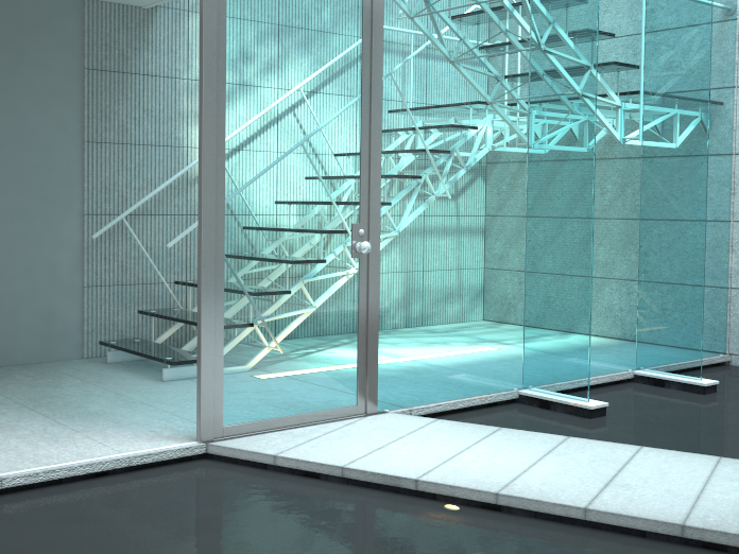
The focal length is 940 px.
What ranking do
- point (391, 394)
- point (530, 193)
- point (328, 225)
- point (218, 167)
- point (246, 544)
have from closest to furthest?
point (246, 544) → point (218, 167) → point (328, 225) → point (391, 394) → point (530, 193)

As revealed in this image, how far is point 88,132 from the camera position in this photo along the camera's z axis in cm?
513

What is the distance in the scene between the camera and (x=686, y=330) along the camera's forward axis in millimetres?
5011

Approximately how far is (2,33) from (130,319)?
1.72 meters

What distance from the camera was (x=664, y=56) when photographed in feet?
16.5

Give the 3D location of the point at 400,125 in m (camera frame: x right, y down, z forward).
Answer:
(0.13, -0.64, 4.00)

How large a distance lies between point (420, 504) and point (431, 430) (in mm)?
745

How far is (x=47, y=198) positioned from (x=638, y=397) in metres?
3.26

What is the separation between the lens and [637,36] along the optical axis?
5.07m

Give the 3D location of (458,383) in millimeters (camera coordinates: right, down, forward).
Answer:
(401, 484, 4334)

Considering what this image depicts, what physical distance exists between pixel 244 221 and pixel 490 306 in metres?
1.43

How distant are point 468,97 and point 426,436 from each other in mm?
1569

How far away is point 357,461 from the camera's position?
3265 millimetres

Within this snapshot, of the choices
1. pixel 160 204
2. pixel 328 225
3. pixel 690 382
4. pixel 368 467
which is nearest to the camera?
pixel 368 467

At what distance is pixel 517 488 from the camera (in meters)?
3.00

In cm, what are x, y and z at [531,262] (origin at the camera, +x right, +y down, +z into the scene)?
(77, -7, 456)

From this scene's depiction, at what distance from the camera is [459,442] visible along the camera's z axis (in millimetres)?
3565

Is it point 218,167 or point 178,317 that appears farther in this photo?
point 178,317

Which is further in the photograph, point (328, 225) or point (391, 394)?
point (391, 394)

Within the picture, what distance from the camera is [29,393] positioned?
4251mm

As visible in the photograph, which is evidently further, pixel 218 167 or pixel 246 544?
pixel 218 167

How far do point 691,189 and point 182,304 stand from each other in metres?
2.93

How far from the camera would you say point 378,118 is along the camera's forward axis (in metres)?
3.90
